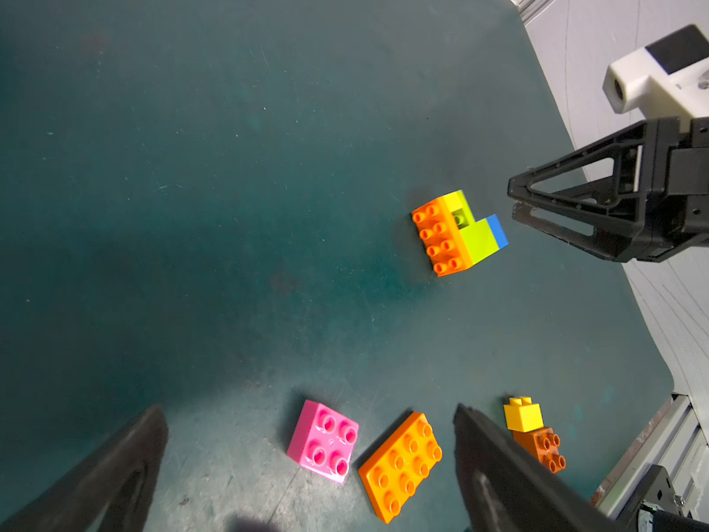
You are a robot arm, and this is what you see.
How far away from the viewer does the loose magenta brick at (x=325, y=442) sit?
17.0 centimetres.
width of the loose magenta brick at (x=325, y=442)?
Around 3.6 centimetres across.
